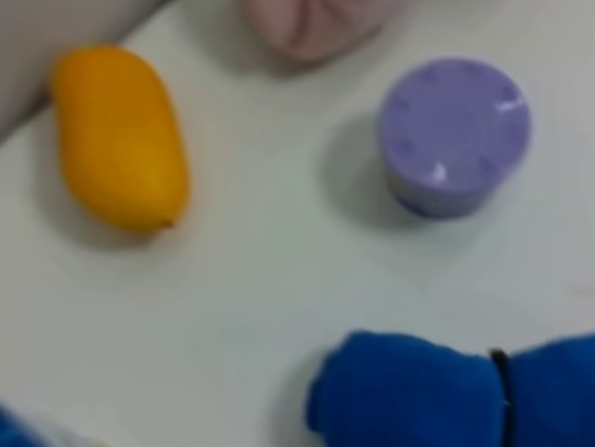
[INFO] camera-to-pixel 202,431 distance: 0.430 meters
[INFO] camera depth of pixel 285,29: 0.461 meters
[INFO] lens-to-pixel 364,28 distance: 0.463 meters
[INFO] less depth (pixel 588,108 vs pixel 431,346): Pixel 431,346
